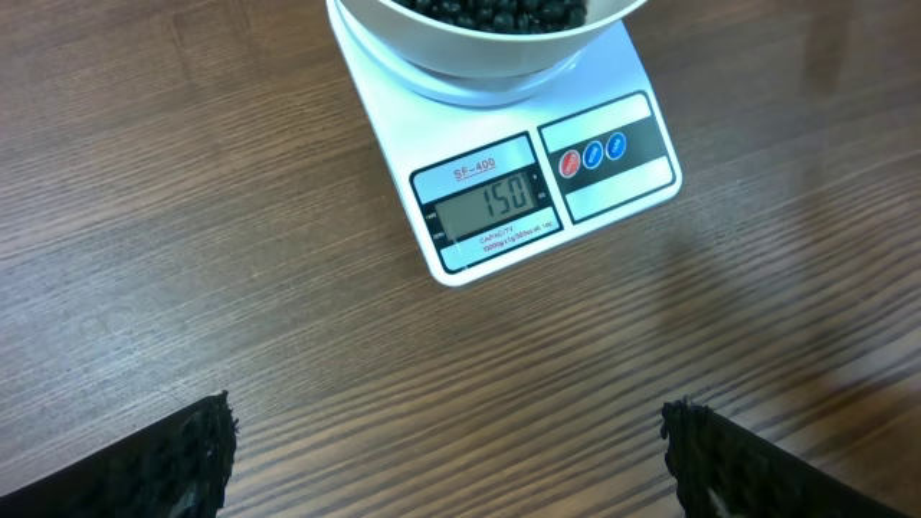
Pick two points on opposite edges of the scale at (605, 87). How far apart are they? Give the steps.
Real size ~ 15.0 cm
Edge pixels: (381, 148), (634, 48)
Size in the image = sqrt((634 - 381)**2 + (148 - 48)**2) = 272 px
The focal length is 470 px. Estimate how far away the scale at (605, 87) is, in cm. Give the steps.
Distance from the camera = focal length * real size / size in the image = 470 * 15.0 / 272 = 25.9 cm
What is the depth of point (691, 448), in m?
0.093
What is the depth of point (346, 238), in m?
0.247
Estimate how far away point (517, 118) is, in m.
0.243
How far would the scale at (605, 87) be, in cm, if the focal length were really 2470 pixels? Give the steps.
Distance from the camera = focal length * real size / size in the image = 2470 * 15.0 / 272 = 136.2 cm
